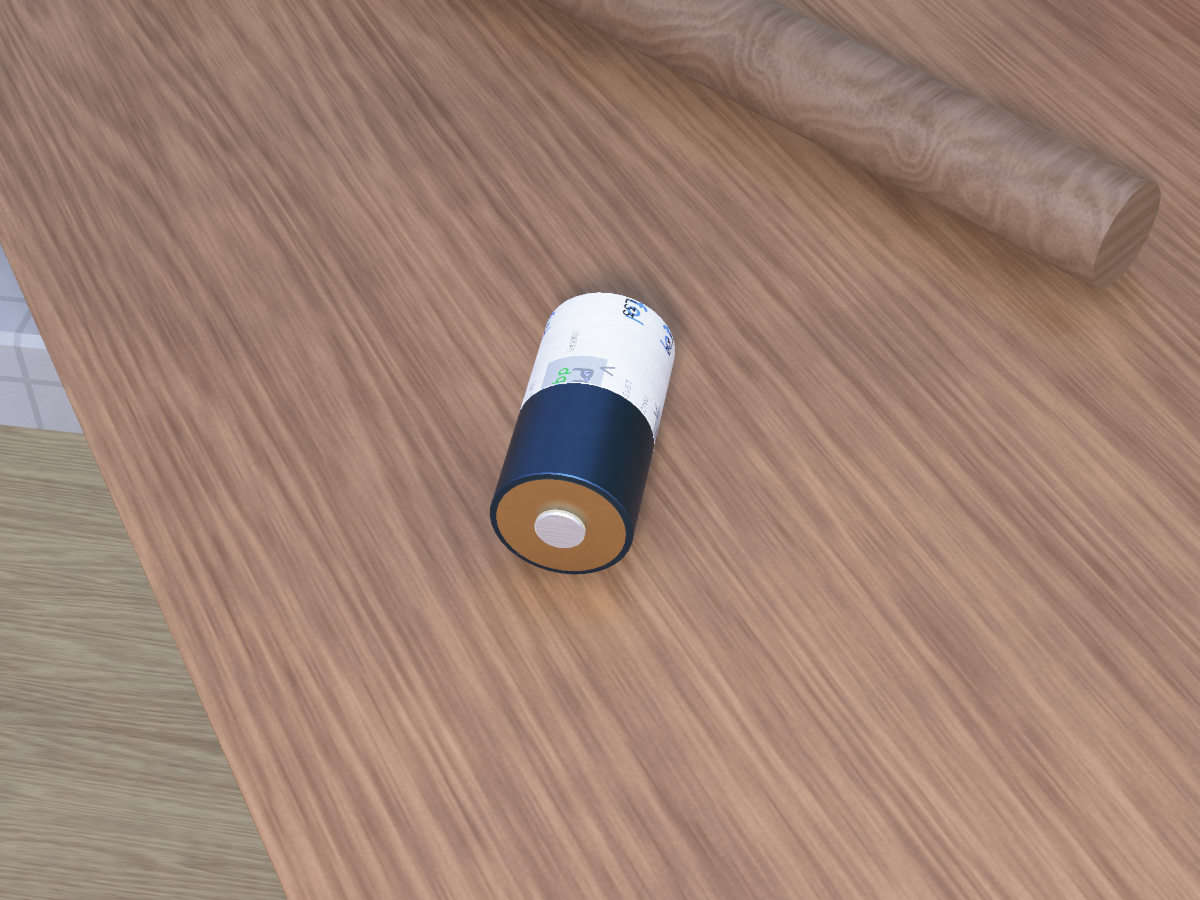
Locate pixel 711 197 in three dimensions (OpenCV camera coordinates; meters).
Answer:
(0.025, -0.057, 0.416)

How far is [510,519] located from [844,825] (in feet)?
0.260

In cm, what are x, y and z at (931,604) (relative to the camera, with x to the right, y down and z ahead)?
(6.0, 2.8, 33.0)

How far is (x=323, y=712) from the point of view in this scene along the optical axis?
312mm

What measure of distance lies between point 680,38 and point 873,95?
5.4 centimetres

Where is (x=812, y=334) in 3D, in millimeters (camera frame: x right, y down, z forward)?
(44, -24, 382)

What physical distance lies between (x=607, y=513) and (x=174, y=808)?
3.000ft

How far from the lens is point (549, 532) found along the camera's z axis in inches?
12.79

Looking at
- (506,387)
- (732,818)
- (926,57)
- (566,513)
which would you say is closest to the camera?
(732,818)

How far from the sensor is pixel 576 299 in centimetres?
35.2

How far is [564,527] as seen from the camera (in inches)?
12.73

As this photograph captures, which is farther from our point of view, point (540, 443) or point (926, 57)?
point (926, 57)

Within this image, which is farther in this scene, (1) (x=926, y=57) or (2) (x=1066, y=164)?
(1) (x=926, y=57)

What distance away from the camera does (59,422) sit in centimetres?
39.9

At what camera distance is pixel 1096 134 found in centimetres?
43.4

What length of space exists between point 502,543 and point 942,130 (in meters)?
0.137

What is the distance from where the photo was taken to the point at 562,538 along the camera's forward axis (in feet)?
1.068

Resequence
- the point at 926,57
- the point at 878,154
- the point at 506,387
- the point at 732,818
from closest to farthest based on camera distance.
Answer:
1. the point at 732,818
2. the point at 506,387
3. the point at 878,154
4. the point at 926,57

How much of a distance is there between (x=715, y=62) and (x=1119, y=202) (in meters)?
0.103

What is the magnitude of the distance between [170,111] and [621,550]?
18.4 cm

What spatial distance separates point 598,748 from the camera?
307 millimetres

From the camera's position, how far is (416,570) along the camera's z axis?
13.19 inches

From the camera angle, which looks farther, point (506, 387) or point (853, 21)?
point (853, 21)
